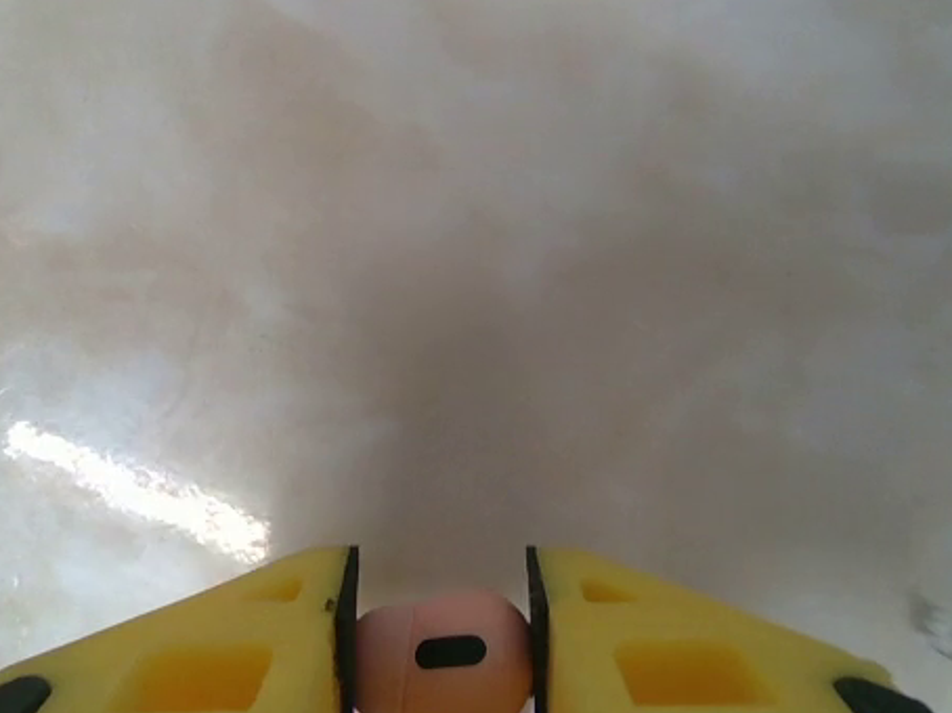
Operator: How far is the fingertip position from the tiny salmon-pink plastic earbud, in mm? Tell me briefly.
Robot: About 9 millimeters from the tiny salmon-pink plastic earbud.
